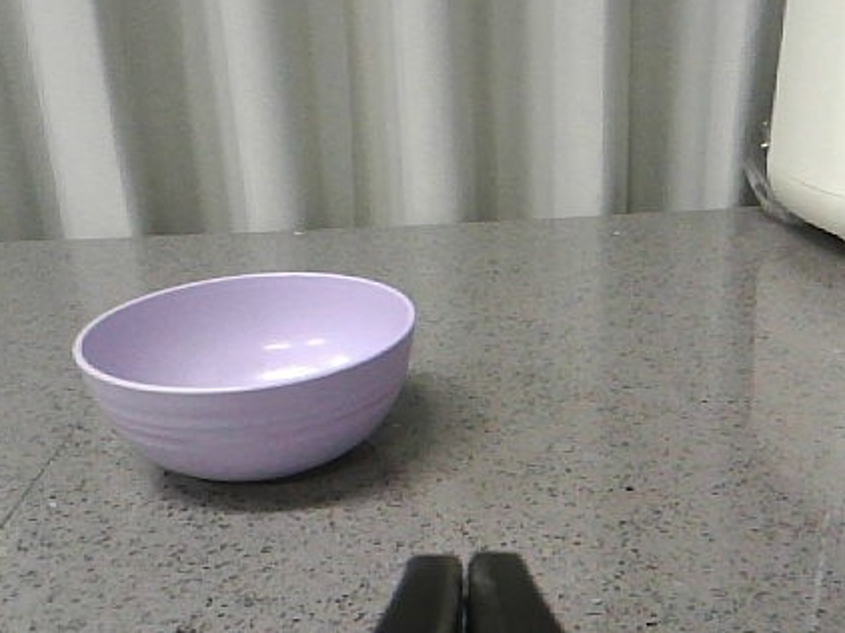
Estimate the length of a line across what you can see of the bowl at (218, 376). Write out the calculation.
Physical size ≈ 11.6 cm
Edge pixels: (85, 376), (405, 376)
Size in the image = 405 − 85 = 320 px
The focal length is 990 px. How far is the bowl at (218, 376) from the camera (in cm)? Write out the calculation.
Depth = focal length × physical size / size in the image = 990 × 11.6 / 320 = 35.9 cm
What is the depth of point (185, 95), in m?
0.753
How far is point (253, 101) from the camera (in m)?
0.733
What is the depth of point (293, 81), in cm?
73.6
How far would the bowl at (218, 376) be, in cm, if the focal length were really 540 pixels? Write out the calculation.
Depth = focal length × physical size / size in the image = 540 × 11.6 / 320 = 19.6 cm
